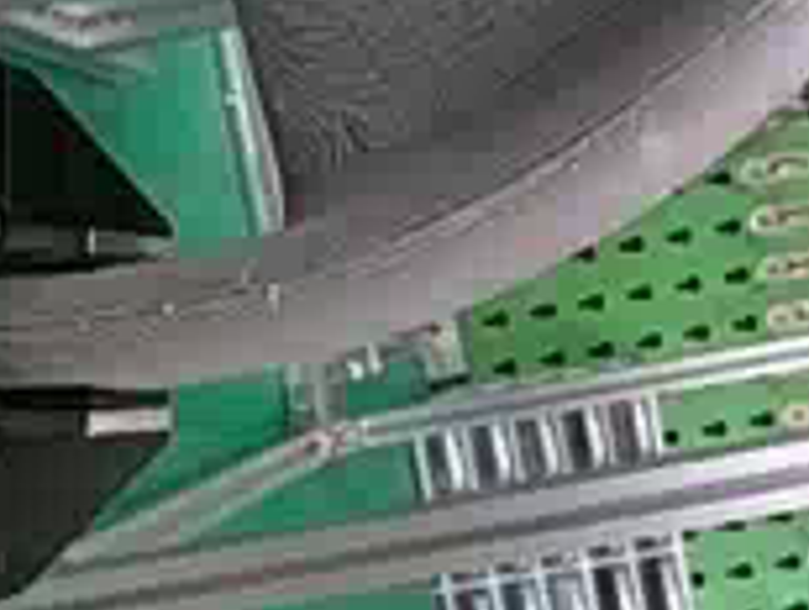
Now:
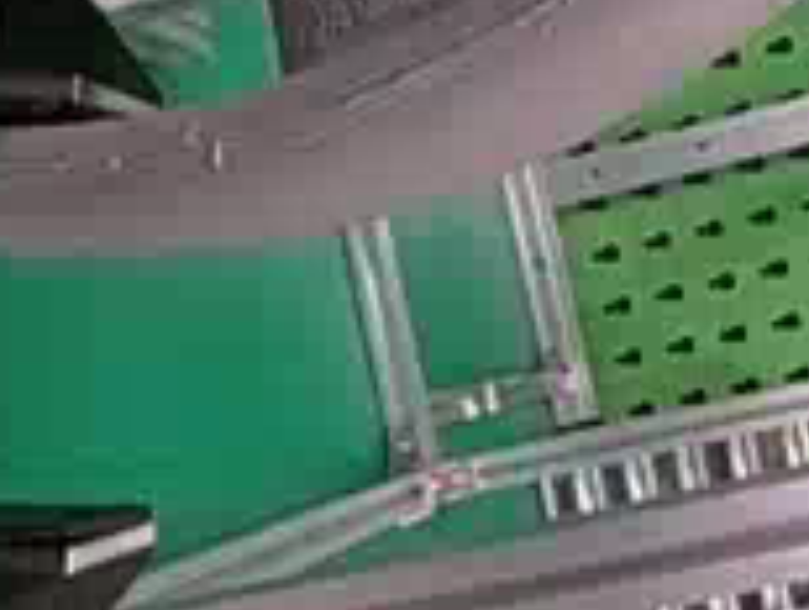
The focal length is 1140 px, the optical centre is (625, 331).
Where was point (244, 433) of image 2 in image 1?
[177, 400]
